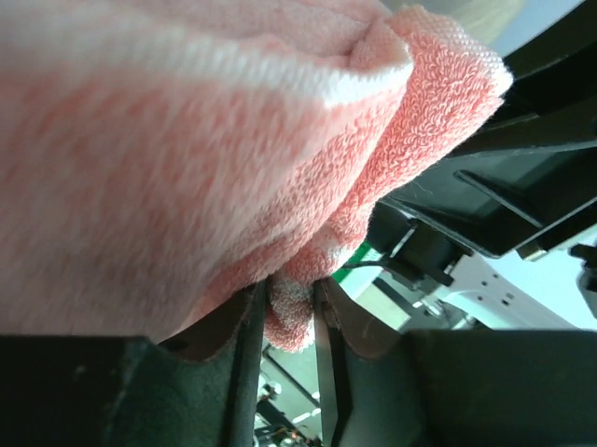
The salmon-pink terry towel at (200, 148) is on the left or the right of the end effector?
left

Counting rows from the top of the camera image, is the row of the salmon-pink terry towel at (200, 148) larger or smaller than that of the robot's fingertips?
smaller

